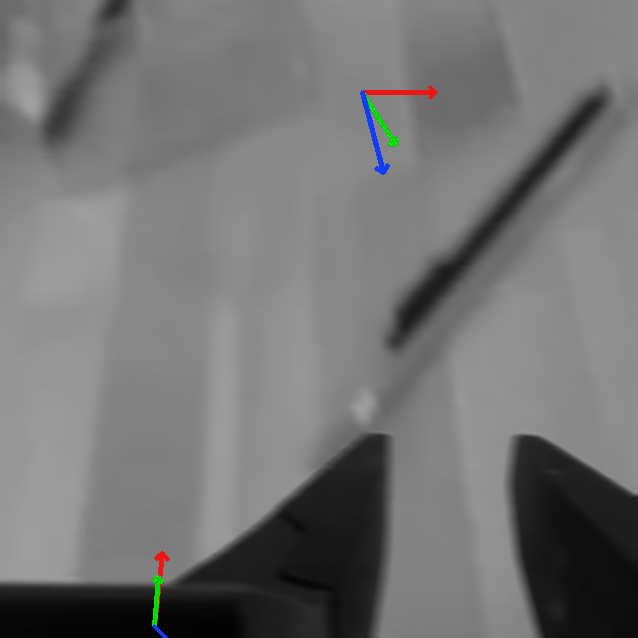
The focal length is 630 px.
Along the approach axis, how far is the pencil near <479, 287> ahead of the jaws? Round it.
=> Roughly 14 cm.
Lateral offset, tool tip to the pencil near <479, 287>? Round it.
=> 2 cm right.
